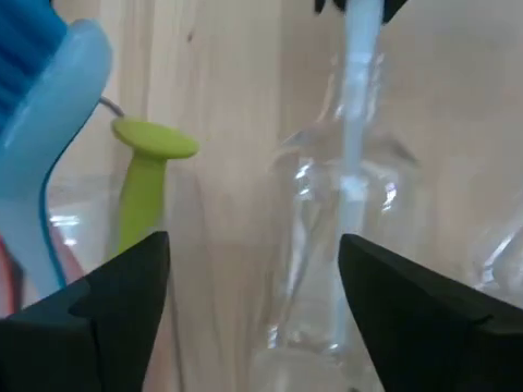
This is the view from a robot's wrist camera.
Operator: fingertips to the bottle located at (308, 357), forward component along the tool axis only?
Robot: ~2.2 inches
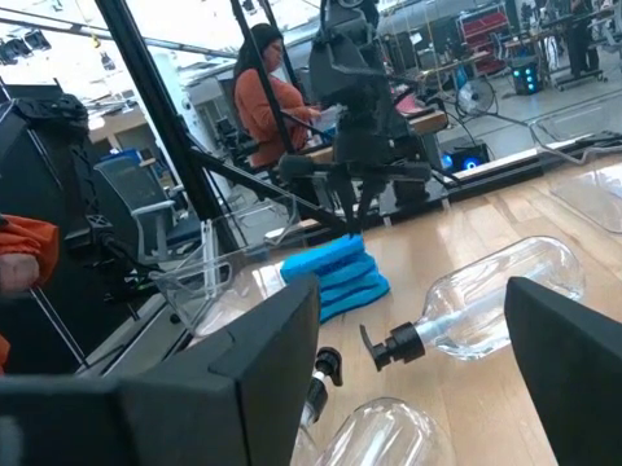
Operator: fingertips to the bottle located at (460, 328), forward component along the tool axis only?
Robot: ~8.1 inches
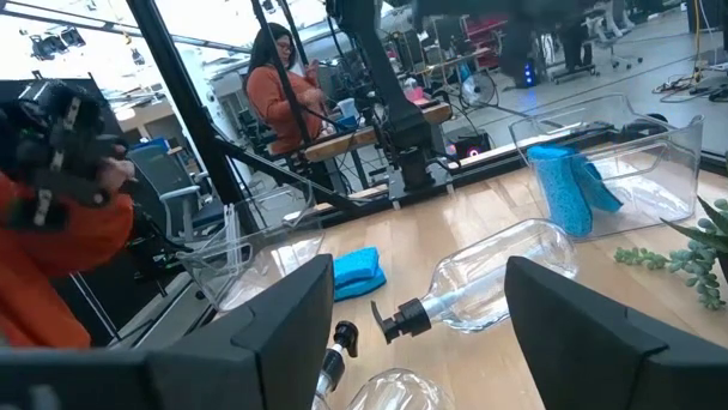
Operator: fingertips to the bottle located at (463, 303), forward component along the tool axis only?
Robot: ~8.1 inches
